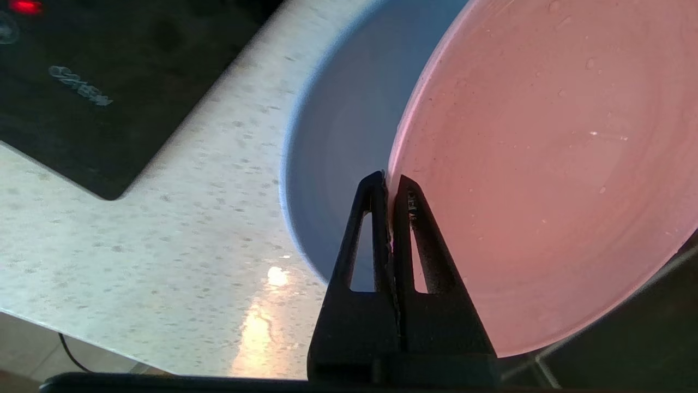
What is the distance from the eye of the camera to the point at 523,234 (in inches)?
7.33

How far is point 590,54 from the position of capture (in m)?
0.147

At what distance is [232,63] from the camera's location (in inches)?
6.40

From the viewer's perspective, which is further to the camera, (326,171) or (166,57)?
(326,171)

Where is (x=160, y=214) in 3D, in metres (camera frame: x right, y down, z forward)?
(-0.102, 0.007, 0.191)

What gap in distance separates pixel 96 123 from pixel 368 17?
13.2cm

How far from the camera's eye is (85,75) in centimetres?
15.0

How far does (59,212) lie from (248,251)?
97 mm

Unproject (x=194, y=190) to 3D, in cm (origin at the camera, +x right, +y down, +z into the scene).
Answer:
(-8.3, -0.6, 18.9)

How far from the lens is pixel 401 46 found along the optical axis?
172mm

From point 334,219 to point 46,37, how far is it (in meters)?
0.149

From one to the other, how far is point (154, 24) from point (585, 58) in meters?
0.181

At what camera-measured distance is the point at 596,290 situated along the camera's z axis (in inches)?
7.83

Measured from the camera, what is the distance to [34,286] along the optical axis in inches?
7.75

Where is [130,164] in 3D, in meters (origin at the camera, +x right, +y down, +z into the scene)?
(-0.107, -0.018, 0.171)

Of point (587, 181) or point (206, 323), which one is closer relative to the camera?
point (587, 181)

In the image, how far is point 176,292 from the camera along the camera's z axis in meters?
0.217

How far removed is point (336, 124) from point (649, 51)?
142mm

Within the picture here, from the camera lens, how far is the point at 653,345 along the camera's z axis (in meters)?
0.607

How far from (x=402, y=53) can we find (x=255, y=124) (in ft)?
0.266
